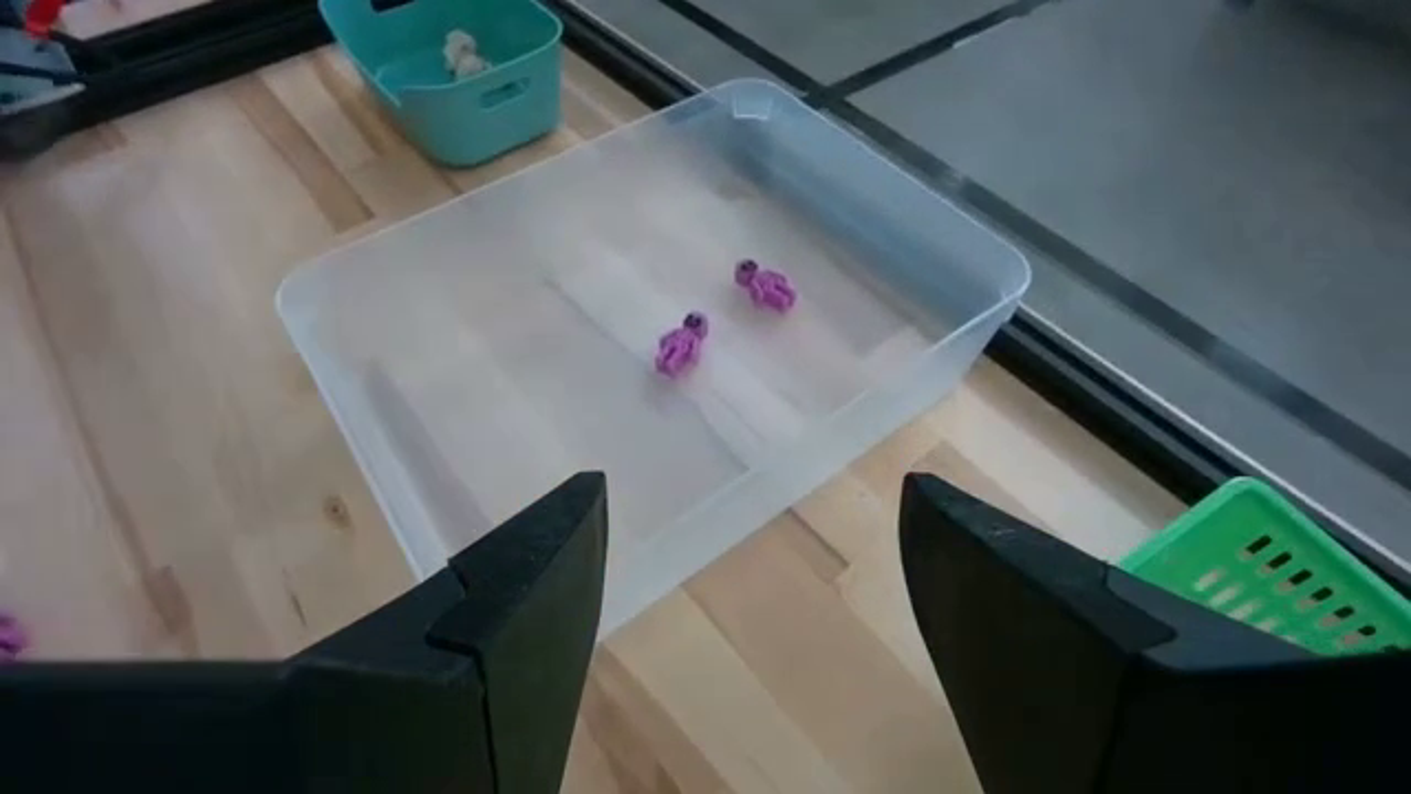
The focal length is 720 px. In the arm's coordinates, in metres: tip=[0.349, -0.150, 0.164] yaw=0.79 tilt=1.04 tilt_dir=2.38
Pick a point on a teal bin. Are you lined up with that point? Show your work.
Teal bin: pixel (468, 117)
Where the gripper would land if it went straight down: (747, 765)
Gap right in the picture: about -0.144 m
Gap up in the picture: about 0.317 m
Picture right, in the arm's axes = (cos(yaw), sin(yaw)) = (cos(0.79), sin(0.79)) = (0.704, 0.710)
Picture up, in the arm's axes = (-sin(yaw), cos(yaw)) = (-0.710, 0.704)
Move = gap right * picture right + gap up * picture up = -0.144 * (0.704, 0.710) + 0.317 * (-0.710, 0.704) = (-0.326, 0.121) m
New position = tip + move = (0.349, -0.150) + (-0.326, 0.121) = (0.023, -0.029) m
Distance to move = sqrt((-0.326)^2 + 0.121^2) = 0.348 m
Lined up (within 0.02 m)? 0.348 >= 0.02, so no
